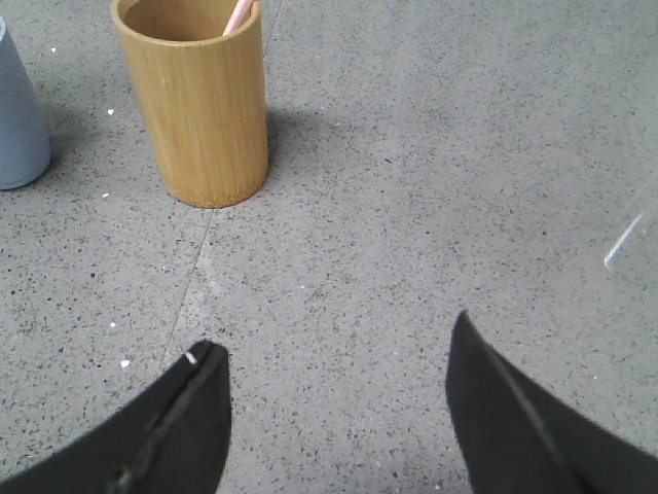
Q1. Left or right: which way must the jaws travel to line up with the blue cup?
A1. left

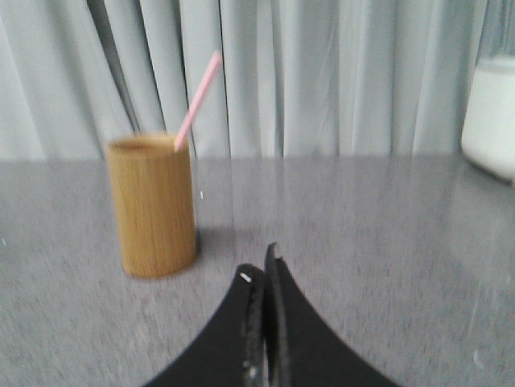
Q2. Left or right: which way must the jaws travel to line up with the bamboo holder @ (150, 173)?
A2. left

